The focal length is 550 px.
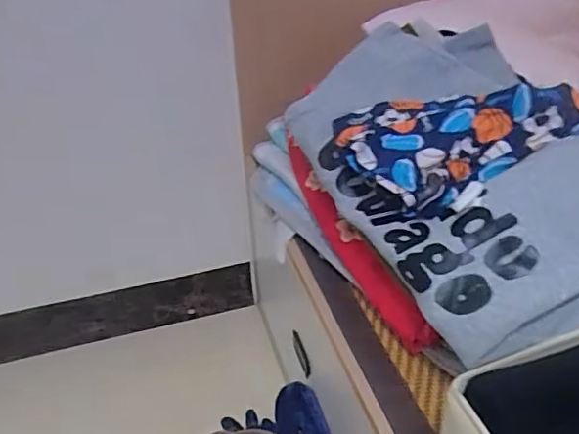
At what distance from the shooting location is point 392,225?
579 millimetres

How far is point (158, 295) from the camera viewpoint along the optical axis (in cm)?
117.3

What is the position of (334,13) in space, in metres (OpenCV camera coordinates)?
(0.062, -0.278, 0.751)

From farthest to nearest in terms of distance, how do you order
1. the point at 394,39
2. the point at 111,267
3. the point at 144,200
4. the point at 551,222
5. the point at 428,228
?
the point at 111,267
the point at 144,200
the point at 394,39
the point at 428,228
the point at 551,222

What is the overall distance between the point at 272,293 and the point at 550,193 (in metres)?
0.824

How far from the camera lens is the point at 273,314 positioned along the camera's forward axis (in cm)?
130.5

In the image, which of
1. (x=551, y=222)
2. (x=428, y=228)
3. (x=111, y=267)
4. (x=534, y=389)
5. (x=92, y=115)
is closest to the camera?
(x=534, y=389)

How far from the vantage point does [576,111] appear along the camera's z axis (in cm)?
56.5

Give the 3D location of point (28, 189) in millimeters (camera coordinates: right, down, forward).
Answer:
(-450, -48, 967)

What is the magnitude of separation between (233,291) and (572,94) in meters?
0.855

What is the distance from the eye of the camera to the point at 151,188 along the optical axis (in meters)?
0.960

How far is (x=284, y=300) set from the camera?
1.277 meters

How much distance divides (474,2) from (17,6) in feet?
2.486

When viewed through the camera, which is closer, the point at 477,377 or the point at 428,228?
the point at 477,377

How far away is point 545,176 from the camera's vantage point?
20.73 inches

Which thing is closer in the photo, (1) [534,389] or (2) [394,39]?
(1) [534,389]

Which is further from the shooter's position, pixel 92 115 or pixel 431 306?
pixel 92 115

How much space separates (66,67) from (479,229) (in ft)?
1.760

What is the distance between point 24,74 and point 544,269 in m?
0.661

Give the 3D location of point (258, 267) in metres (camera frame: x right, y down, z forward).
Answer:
(-0.067, 0.110, 1.206)

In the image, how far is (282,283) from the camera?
1.239 m

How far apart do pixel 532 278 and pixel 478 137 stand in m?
0.185

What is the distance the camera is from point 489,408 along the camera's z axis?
364 millimetres
